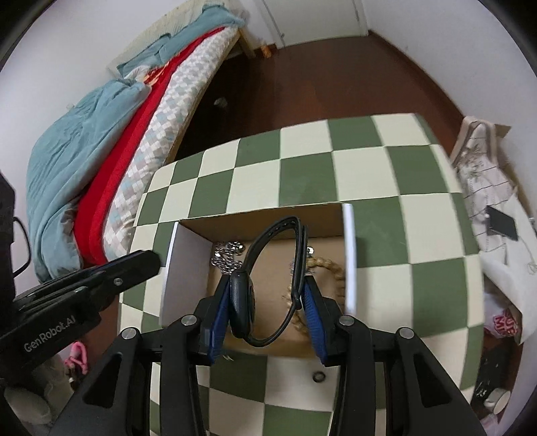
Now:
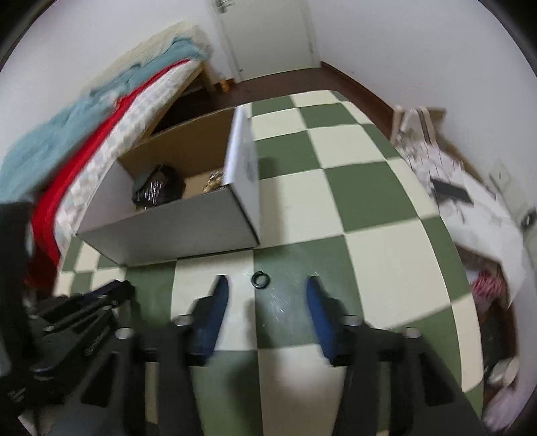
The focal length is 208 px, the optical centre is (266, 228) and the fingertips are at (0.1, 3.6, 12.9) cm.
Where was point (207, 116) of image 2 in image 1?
[307, 203]
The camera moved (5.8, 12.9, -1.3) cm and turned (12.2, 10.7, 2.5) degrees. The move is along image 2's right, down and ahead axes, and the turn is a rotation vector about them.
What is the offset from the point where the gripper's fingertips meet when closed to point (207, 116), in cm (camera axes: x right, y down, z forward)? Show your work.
Same point in image 1: (307, 203)
Lens distortion: too large to triangulate
Depth ~ 17.9 cm
Right of the camera ~ -5.9 cm
Down from the camera ~ -11.1 cm
From the fingertips = (right, down, depth) - fingertips = (-5.9, -11.1, 17.9) - (0.1, 3.6, 12.9) = (-6.0, -14.7, 5.0) cm
Between the fingers? no
